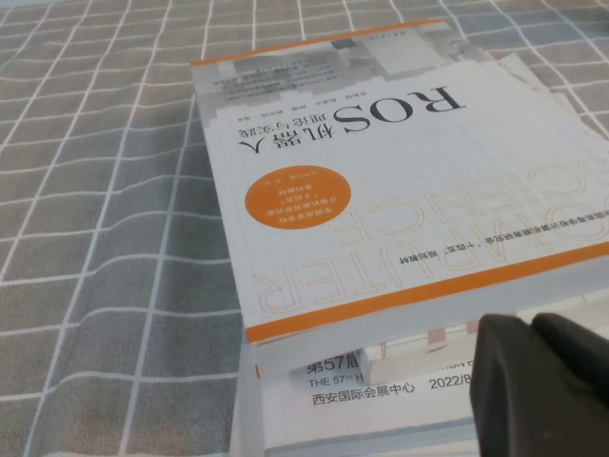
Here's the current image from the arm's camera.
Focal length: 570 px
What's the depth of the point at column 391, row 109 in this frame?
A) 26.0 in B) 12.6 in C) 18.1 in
B
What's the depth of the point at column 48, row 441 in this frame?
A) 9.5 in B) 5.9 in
A
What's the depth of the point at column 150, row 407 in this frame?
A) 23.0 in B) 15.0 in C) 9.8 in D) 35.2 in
C
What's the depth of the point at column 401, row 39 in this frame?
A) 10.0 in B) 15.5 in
B
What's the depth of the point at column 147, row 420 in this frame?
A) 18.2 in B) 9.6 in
B
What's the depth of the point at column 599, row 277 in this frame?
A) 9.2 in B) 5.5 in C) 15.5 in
A
